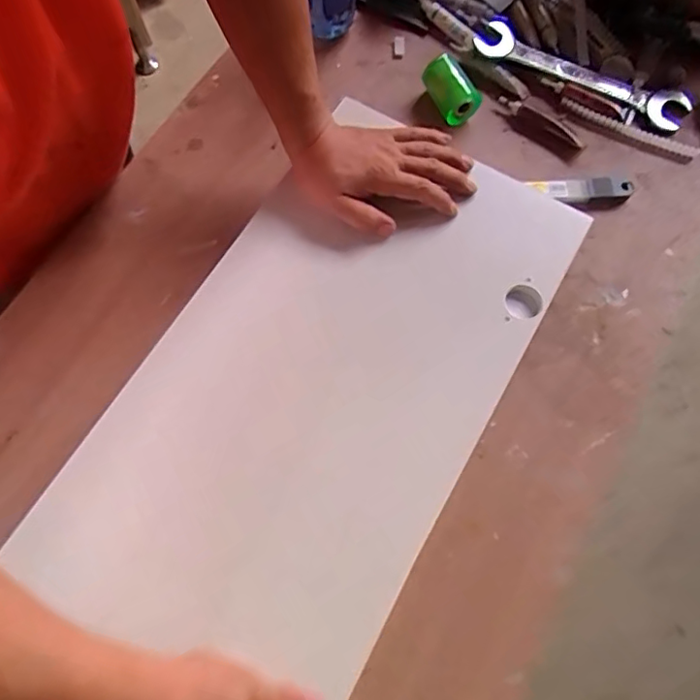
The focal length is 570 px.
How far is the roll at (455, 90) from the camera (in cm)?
64.0
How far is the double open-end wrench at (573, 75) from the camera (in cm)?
65.8
